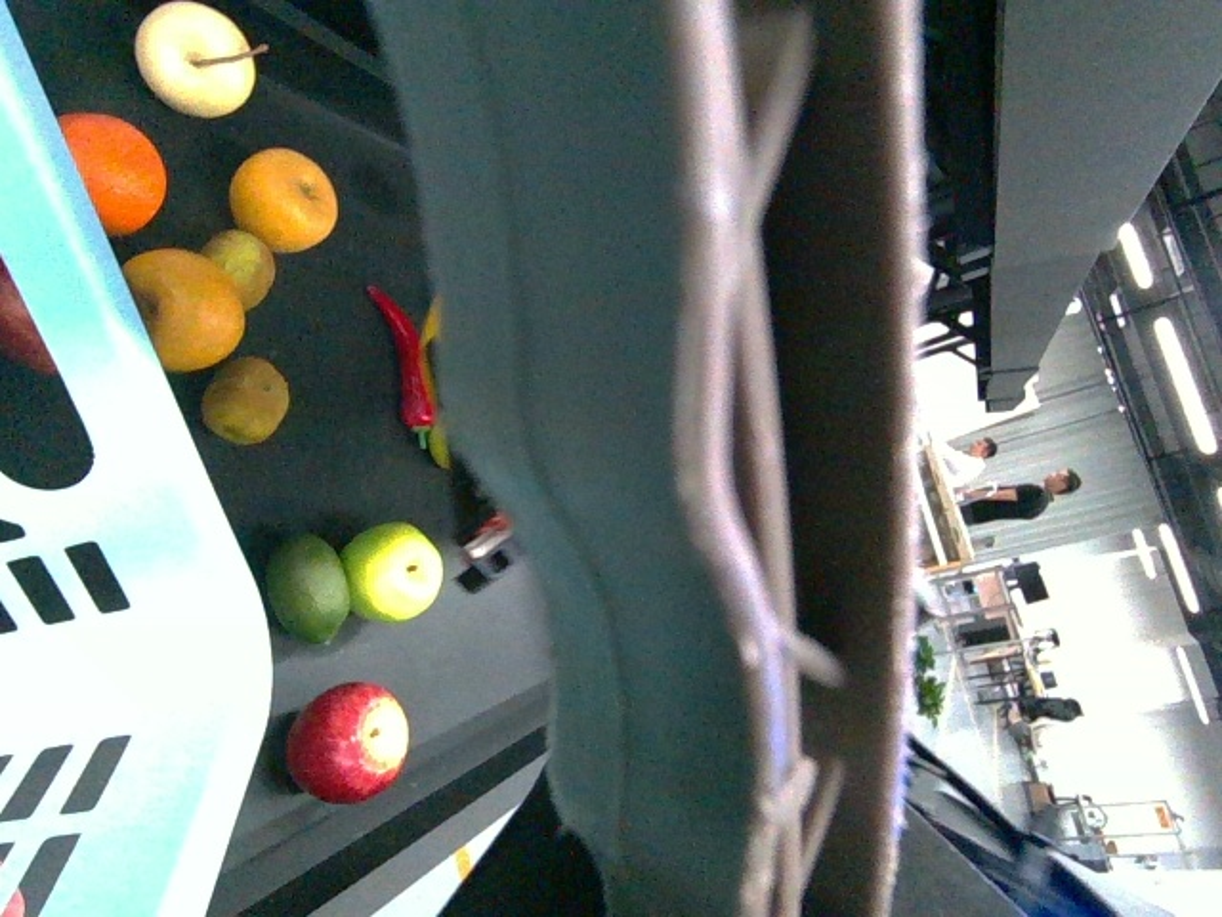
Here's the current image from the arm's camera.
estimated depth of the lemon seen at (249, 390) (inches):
20.8
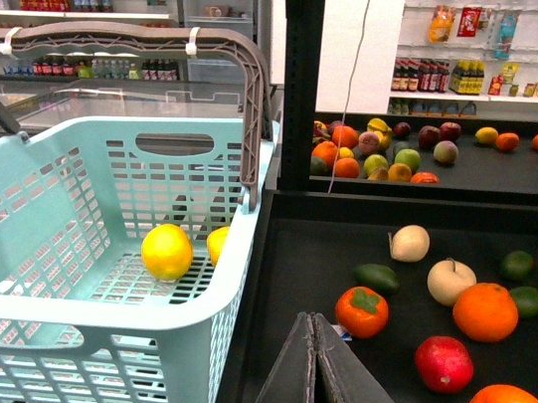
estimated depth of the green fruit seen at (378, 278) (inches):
28.5
